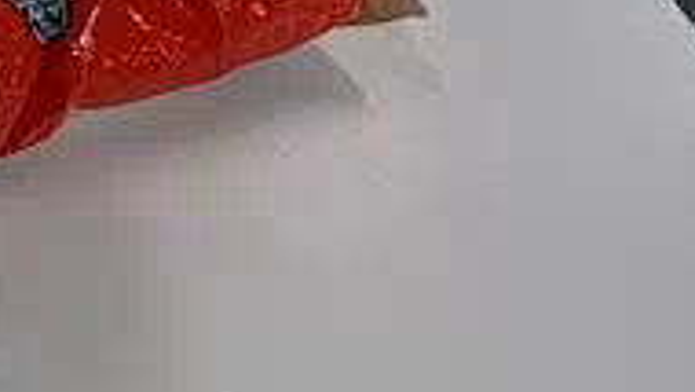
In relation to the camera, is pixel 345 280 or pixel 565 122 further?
pixel 565 122

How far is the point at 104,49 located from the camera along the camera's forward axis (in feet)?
0.702

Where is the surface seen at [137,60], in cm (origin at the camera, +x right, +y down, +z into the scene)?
(-6.0, -3.9, 22.0)

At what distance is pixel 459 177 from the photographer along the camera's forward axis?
11.45 inches

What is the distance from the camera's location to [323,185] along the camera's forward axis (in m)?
0.264

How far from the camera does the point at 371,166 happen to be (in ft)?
0.908

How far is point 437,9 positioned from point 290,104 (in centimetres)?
9.2

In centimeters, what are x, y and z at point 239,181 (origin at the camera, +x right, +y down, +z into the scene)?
(-3.5, -0.5, 25.1)

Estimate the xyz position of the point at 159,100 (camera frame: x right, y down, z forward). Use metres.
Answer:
(-0.062, -0.031, 0.252)

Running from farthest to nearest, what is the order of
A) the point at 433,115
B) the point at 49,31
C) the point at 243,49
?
the point at 433,115
the point at 243,49
the point at 49,31

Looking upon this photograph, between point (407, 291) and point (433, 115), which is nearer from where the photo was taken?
point (407, 291)

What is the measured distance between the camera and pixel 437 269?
267mm

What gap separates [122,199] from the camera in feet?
0.756

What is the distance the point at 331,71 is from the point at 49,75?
114 mm

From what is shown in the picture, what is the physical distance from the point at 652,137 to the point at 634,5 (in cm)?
8.1

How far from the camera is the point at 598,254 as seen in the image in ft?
0.983

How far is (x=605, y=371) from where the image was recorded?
27.6 cm

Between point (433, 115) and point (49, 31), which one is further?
point (433, 115)

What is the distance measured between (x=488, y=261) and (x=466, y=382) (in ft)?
0.146

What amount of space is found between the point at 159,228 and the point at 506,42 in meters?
0.178

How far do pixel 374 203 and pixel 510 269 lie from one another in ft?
0.168

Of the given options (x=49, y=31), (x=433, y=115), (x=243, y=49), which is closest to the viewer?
(x=49, y=31)

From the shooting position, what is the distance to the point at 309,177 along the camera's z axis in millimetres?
263
